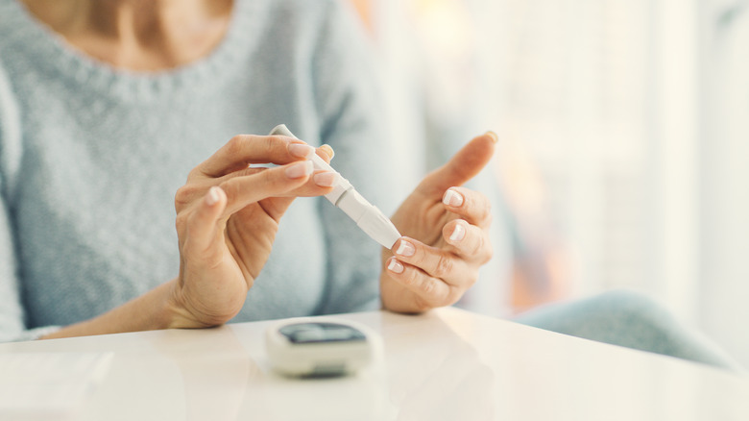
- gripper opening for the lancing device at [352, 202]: 14 mm.
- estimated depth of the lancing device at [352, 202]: 450 mm.
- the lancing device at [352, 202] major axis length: 98 mm.
